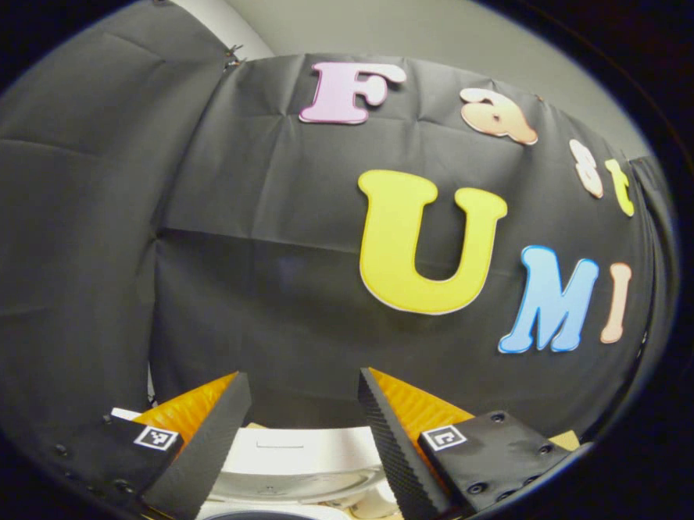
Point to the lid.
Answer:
(295,459)

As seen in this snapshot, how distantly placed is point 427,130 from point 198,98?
511mm

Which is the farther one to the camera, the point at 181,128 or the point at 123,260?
the point at 181,128

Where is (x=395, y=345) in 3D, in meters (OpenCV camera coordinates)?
(0.088, 0.165, 0.401)

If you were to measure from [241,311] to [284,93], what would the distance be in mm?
536

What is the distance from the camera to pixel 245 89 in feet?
1.380

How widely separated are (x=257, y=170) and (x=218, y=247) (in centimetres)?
18.4

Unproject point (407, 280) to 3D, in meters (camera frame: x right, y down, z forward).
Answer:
(0.098, 0.037, 0.391)

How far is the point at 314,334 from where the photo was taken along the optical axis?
40.7 cm

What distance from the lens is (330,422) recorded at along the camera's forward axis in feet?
1.361

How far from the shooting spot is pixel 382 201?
39.5 cm

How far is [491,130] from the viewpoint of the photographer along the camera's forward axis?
0.387m

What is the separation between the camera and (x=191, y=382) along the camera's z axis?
1.378ft

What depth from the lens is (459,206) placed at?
395 mm

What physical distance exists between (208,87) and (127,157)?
289 millimetres

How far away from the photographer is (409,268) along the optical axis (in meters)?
0.391
